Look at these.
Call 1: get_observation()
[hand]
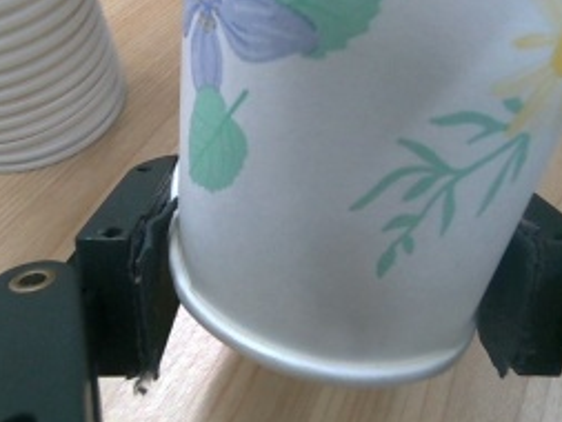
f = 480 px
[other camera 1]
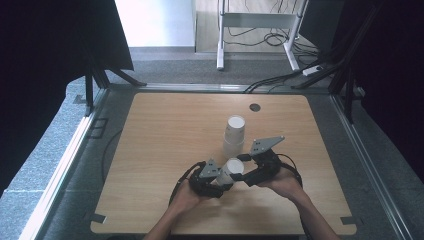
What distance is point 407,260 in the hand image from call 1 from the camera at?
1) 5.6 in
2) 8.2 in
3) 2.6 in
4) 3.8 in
3) 2.6 in
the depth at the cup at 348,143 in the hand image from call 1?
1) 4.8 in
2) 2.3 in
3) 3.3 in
2) 2.3 in
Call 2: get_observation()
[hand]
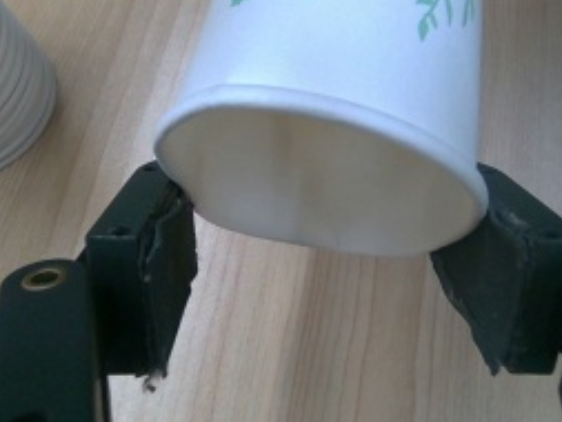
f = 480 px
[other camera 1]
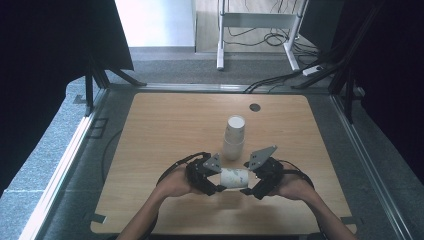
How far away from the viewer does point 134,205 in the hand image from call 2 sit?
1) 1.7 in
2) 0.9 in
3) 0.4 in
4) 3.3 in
4) 3.3 in
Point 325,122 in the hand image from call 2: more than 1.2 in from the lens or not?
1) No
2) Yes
2) Yes
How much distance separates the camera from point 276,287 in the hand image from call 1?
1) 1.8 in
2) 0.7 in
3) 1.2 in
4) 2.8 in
4) 2.8 in
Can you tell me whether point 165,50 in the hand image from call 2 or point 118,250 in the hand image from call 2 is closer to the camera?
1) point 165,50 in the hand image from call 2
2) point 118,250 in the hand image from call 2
2) point 118,250 in the hand image from call 2
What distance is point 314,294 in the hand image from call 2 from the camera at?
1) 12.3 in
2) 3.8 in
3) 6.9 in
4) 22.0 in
3) 6.9 in
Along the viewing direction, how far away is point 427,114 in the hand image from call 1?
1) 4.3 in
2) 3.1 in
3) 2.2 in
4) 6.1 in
3) 2.2 in
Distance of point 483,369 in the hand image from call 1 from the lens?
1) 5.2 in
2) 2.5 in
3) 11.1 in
1) 5.2 in
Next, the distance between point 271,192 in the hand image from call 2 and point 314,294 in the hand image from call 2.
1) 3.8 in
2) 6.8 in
1) 3.8 in
